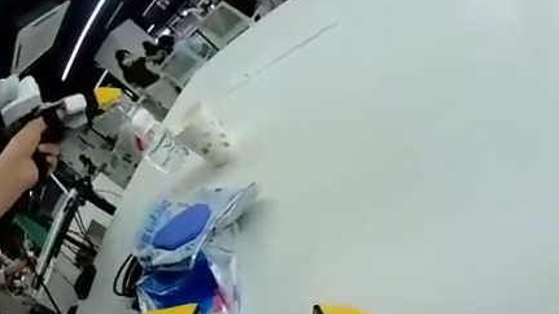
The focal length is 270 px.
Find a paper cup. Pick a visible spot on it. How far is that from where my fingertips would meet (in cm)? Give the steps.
Where the fingertips would meet: at (273, 296), depth ≈ 12.8 cm
Paper cup: at (204, 134), depth ≈ 35.8 cm
Forward = object depth - fingertip depth = 35.8 - 12.8 = 23.0 cm
Right of the fingertips ≈ -7.3 cm
Down from the fingertips ≈ -12.2 cm
Total distance = sqrt(forward^2 + right^2 + down^2) = sqrt(23.0^2 + (-7.3)^2 + (-12.2)^2) = 27.0 cm
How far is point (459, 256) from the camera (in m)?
0.12
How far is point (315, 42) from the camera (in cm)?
43.0
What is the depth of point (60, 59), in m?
3.58
